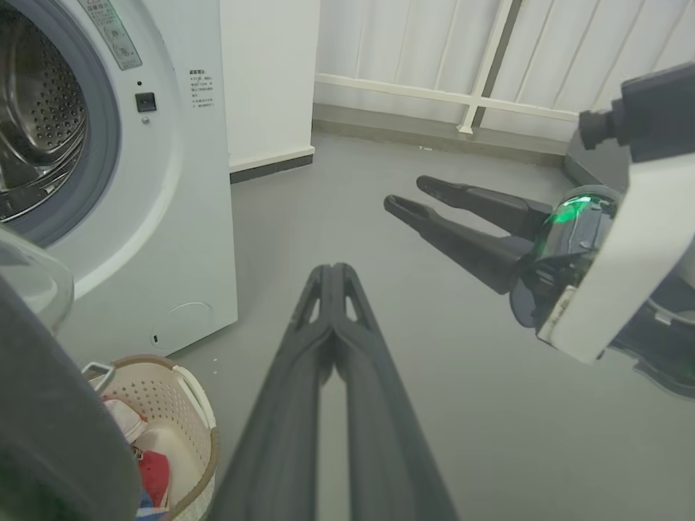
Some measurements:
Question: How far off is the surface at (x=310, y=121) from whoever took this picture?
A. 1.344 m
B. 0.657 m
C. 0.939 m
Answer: A

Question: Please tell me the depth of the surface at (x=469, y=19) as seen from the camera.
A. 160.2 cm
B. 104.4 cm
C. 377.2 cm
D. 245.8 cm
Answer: A

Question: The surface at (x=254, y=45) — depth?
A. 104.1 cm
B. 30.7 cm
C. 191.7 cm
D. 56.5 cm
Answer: A

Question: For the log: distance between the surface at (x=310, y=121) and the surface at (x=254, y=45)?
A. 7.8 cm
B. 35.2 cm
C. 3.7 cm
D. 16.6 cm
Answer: B

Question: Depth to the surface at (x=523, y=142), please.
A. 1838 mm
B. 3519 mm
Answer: A

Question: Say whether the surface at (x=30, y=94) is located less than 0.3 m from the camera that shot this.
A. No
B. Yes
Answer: A

